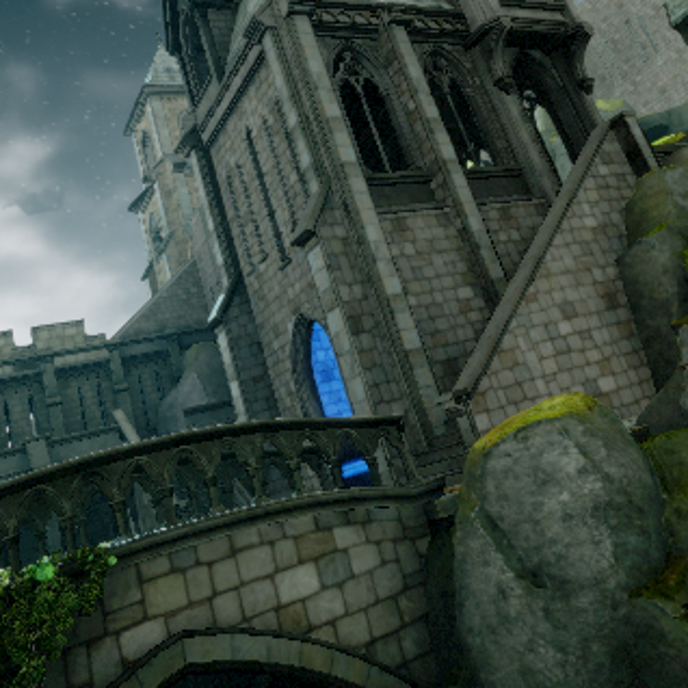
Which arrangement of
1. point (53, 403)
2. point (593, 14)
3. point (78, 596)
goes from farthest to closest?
1. point (593, 14)
2. point (53, 403)
3. point (78, 596)

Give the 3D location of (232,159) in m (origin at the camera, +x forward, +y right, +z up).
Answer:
(21.49, -3.63, 6.02)

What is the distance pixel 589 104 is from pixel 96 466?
1959 centimetres

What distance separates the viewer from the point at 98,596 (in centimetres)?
893

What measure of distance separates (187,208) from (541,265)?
92.4ft

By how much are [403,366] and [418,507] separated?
14.2 ft

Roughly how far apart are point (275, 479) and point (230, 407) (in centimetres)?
988

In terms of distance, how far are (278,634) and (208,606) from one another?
1002 mm

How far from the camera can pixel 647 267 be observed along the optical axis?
16114 mm

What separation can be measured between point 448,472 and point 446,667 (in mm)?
3417

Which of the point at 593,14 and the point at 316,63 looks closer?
the point at 316,63

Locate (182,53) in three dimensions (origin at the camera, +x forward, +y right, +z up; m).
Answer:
(23.33, -5.87, 10.56)

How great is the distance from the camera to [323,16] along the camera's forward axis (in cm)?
1793

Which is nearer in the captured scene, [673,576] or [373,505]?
[673,576]

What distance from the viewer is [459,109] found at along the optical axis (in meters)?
25.5

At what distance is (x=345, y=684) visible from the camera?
34.3ft

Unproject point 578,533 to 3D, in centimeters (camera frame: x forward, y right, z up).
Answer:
(973, 296, -231)

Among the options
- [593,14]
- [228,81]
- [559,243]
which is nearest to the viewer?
[559,243]

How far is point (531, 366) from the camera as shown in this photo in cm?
1453

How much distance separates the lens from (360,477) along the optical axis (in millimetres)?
22078

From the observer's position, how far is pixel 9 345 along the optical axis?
29.4 meters

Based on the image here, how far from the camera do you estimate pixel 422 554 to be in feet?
38.0

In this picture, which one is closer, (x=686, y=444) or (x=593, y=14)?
(x=686, y=444)
